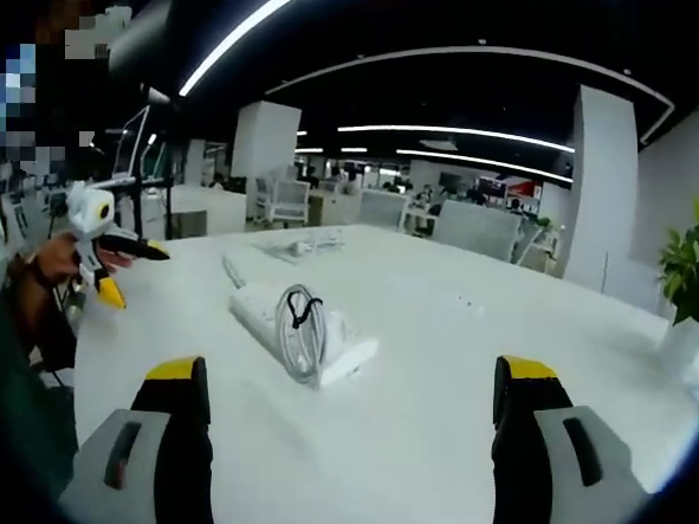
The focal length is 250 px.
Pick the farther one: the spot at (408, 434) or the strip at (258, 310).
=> strip at (258, 310)
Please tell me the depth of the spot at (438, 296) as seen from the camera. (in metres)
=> 0.481
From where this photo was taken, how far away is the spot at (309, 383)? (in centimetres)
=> 23.0
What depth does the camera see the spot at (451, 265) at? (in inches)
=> 27.9
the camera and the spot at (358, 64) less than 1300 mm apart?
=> nope
